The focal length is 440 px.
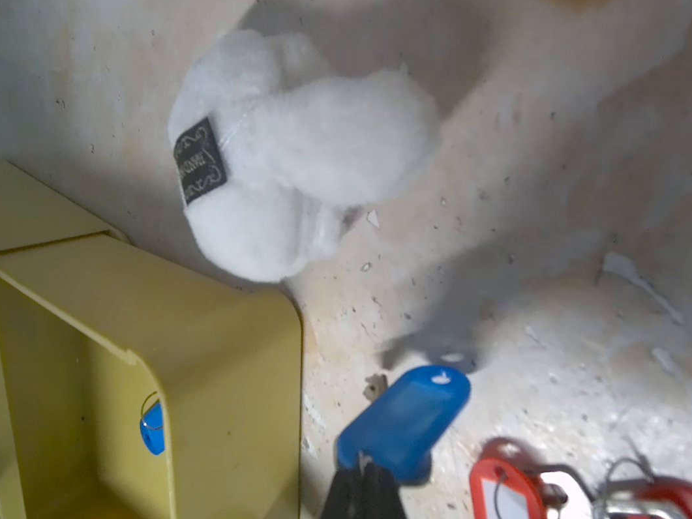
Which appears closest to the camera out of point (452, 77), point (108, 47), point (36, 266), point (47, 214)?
point (452, 77)

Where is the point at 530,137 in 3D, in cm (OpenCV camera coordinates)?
(4.7, -2.9, 10.9)

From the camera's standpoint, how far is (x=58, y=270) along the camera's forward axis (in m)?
0.190

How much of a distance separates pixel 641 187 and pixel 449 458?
96 mm

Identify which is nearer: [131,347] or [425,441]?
[425,441]

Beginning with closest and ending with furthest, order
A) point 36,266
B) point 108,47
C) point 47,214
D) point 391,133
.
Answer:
point 391,133 < point 36,266 < point 108,47 < point 47,214

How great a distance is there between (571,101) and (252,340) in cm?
11.9

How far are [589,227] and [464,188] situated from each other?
0.033m

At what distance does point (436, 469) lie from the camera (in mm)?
150

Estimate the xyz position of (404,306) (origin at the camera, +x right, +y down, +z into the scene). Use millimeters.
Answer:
(19, 14, 144)

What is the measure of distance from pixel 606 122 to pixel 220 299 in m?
0.139

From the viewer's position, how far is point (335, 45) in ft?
0.450

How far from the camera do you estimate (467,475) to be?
0.471ft

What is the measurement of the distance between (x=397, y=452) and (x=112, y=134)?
213mm

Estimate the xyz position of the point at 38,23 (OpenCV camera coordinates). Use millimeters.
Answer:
(-181, -130, 255)

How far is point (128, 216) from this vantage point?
0.239 metres

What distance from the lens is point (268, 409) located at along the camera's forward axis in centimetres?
16.8

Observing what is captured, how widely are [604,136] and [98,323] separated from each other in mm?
158

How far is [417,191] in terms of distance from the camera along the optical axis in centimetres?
13.1

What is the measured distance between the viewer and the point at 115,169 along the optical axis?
0.775 ft

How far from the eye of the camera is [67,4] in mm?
231

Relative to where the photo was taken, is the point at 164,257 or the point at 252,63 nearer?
the point at 252,63

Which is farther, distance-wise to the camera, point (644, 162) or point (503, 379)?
point (503, 379)
